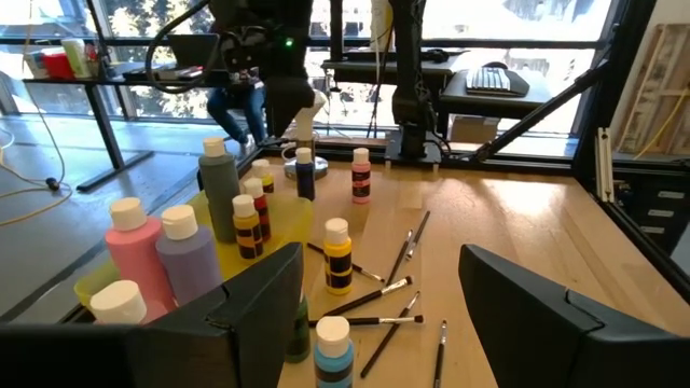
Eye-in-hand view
[request] how far is the grey bottle located at 217,162 in front of gripper along the direction its pointing
Give it in inches. Answer in a sentence.
[reply] Along where the gripper points, the separation between its tips and the grey bottle located at 217,162 is 14.7 inches.
[request] how far is the silver ferrule located at 401,283 in front of gripper along the direction its pointing
Give it in inches. Answer in a sentence.
[reply] Along where the gripper points, the separation between its tips and the silver ferrule located at 401,283 is 11.7 inches.
[request] how far is the small red paint bottle located at 252,183 in front of gripper along the direction its pointing
Give it in inches. Answer in a sentence.
[reply] Along where the gripper points, the separation between its tips and the small red paint bottle located at 252,183 is 15.2 inches.
[request] How much should the hand move in the plane at right angles to the fingers to point right at the silver ferrule located at 401,283 (inches)? Answer in a sentence.
[reply] Lining the jaws up with the silver ferrule located at 401,283 requires a translation of 2.3 inches right and 8.2 inches down.
[request] How big is the sideways gap from the hand to the small red paint bottle located at 252,183, and which way (inches)? Answer in a sentence.
[reply] To line the gripper up with the small red paint bottle located at 252,183, it needs to move 5.9 inches left.
